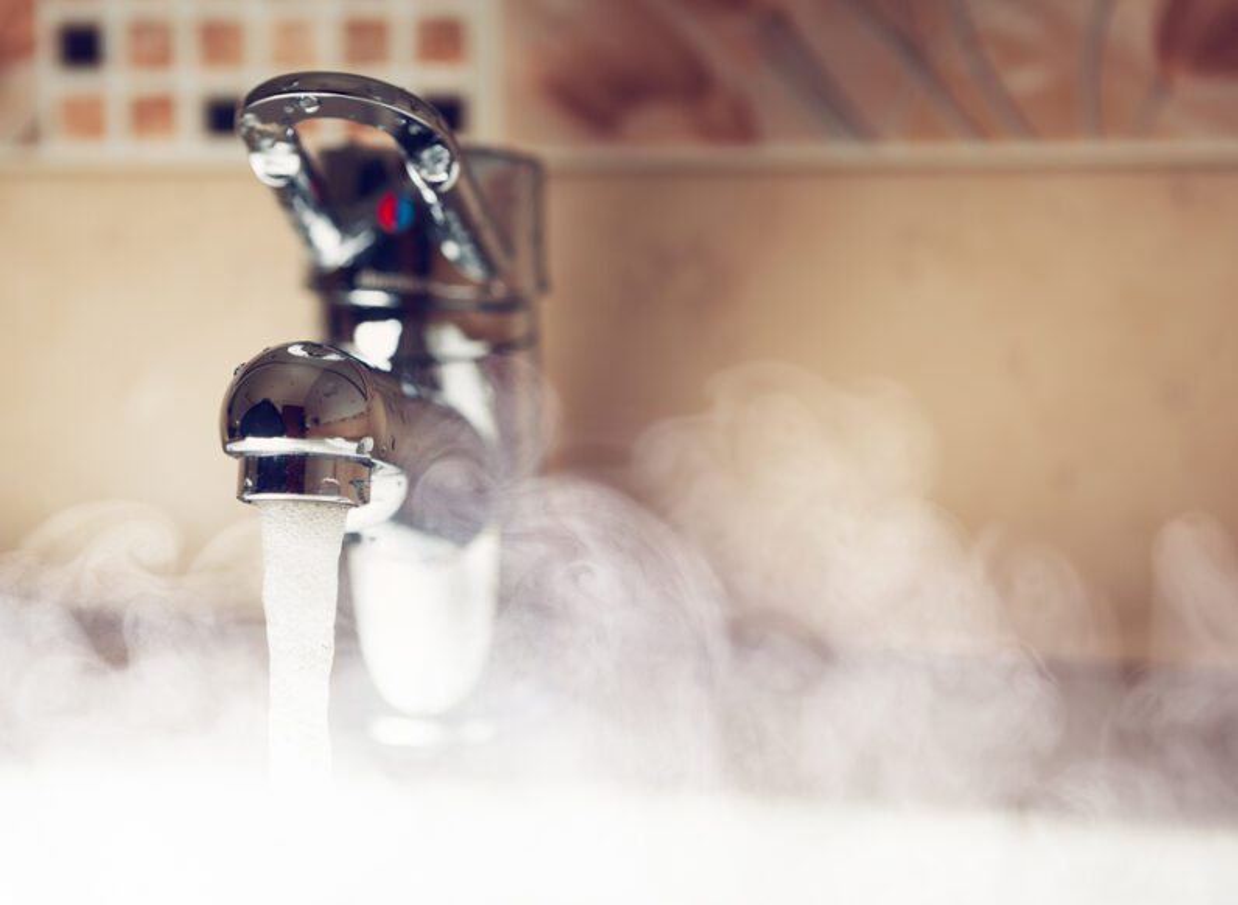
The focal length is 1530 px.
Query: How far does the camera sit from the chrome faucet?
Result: 361 mm.
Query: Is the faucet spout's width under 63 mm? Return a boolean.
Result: True
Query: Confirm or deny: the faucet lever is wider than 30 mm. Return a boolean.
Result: True
